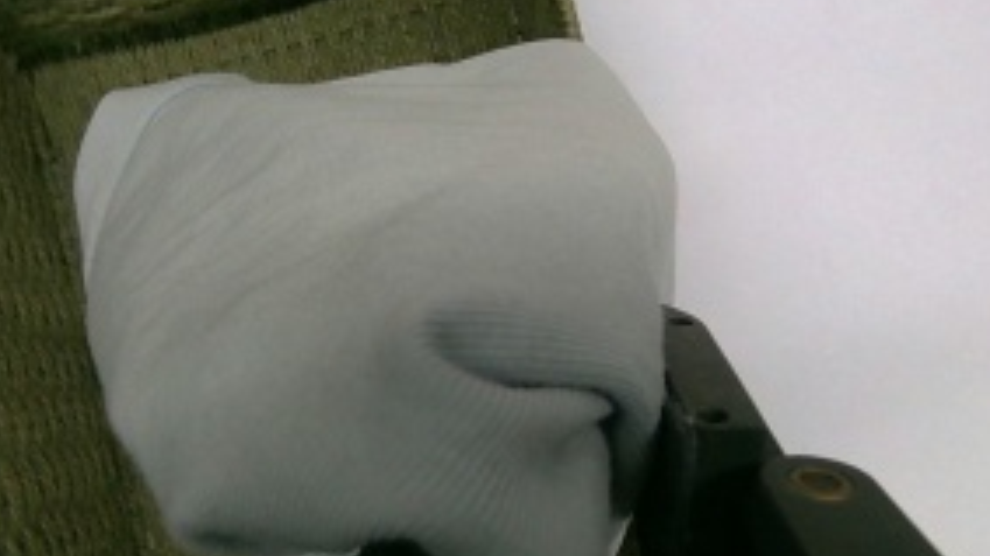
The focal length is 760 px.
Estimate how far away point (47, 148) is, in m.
0.375
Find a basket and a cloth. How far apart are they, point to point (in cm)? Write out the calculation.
Basket: pixel (12, 12), depth ≈ 33.9 cm
Cloth: pixel (379, 267), depth ≈ 7.5 cm
Offset in the image plane ≈ 25.1 cm
Depth offset = 33.9 - 7.5 = 26.4 cm
Total distance = √(offset in the image plane² + depth offset²) = √(25.1² + 26.4²) = 36.4 cm
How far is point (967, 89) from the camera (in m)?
0.401
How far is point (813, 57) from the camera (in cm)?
39.8
